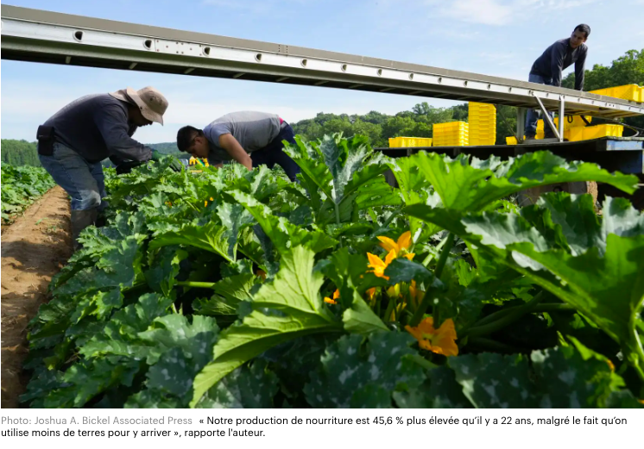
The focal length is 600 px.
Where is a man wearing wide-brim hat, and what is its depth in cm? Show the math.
Location: (96, 144)
Opposite edges: (63, 187), (144, 87)
Size in pixels = √((144 - 63)² + (187 - 87)²) = 129 px
True size ≈ 88.8 cm
Distance from the camera = focal length × true size / size in pixels = 600 × 88.8 / 129 = 413.0 cm
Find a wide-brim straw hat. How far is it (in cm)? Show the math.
Location: (145, 102)
Opposite edges: (110, 92), (165, 110)
Size in pixels = √((165 - 110)² + (110 - 92)²) = 58 px
True size ≈ 41.0 cm
Distance from the camera = focal length × true size / size in pixels = 600 × 41.0 / 58 = 424.1 cm
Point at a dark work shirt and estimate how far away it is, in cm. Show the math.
Location: (98, 129)
Opposite edges: (56, 113), (151, 150)
Size in pixels = √((151 - 56)² + (150 - 113)²) = 102 px
True size ≈ 69.3 cm
Distance from the camera = focal length × true size / size in pixels = 600 × 69.3 / 102 = 407.6 cm
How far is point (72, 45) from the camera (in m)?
3.322
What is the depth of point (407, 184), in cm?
181.1
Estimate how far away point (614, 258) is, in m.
1.450
